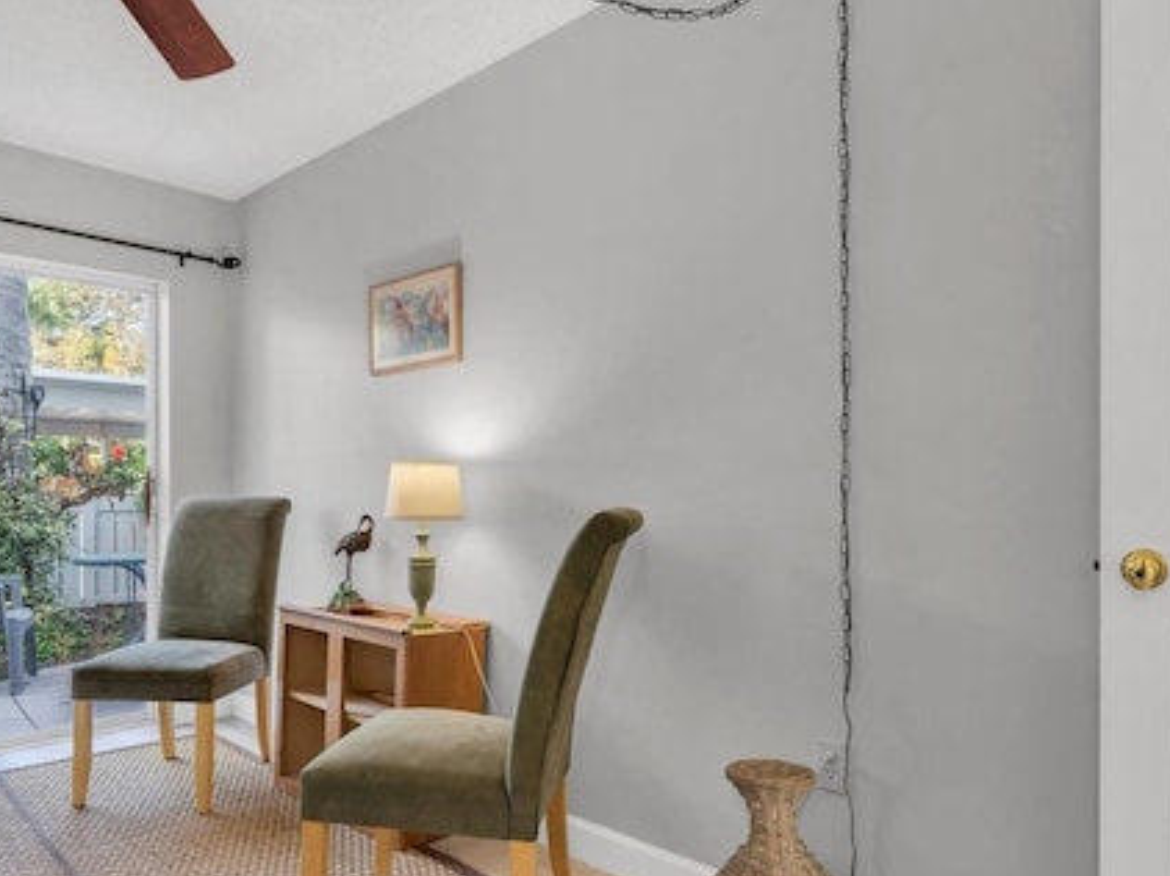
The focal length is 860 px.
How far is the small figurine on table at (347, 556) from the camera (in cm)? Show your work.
Opposite edges: (363, 513), (350, 610)
Real size: about 35.2 cm
Apparent size = sqrt((363 - 350)^2 + (610 - 513)^2) = 98 px
Distance = focal length * real size / apparent size = 860 * 35.2 / 98 = 308.9 cm
